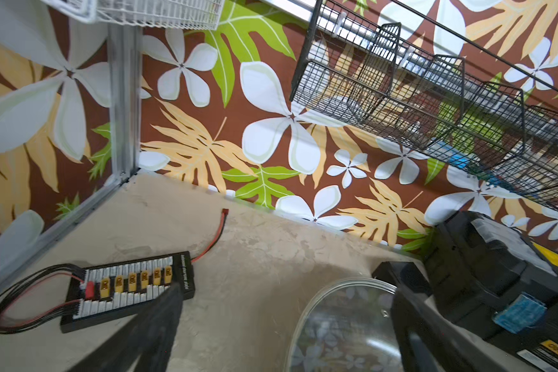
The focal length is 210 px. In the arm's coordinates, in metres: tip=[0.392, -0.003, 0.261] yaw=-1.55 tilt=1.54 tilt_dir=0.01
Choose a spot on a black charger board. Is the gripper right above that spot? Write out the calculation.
Black charger board: at (127, 293)
Going straight down, the gripper lands: below the picture
Error right in the picture: about -0.138 m
Error up in the picture: about 0.117 m
Picture right, in the arm's axes = (cos(yaw), sin(yaw)) = (cos(-1.55), sin(-1.55)) = (0.021, -1.000)
Picture up, in the arm's axes = (-sin(yaw), cos(yaw)) = (1.000, 0.021)
Move = error right * picture right + error up * picture up = -0.138 * (0.021, -1.000) + 0.117 * (1.000, 0.021) = (0.114, 0.140) m
New position = tip + move = (0.392, -0.003) + (0.114, 0.140) = (0.506, 0.137) m
Distance to move = sqrt(0.114^2 + 0.140^2) = 0.181 m
Lined up (within 0.02 m)? 0.181 >= 0.02, so no
